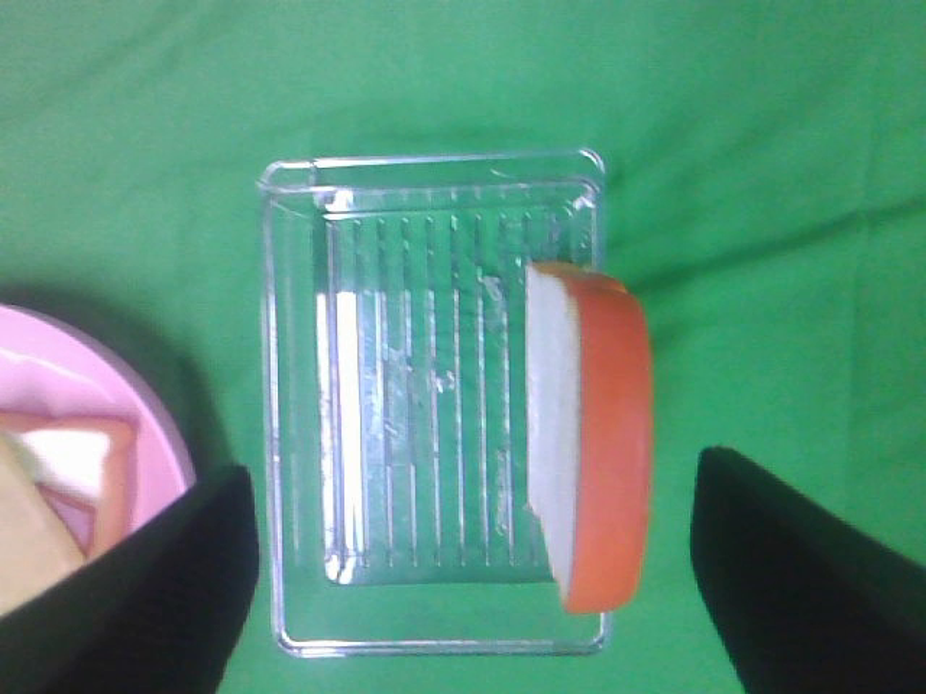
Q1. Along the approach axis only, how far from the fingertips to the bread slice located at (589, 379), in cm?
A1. 7.3

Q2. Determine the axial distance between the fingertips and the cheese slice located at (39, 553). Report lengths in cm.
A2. 15.5

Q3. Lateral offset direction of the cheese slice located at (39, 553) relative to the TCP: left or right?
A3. left

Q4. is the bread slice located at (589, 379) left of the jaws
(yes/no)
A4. no

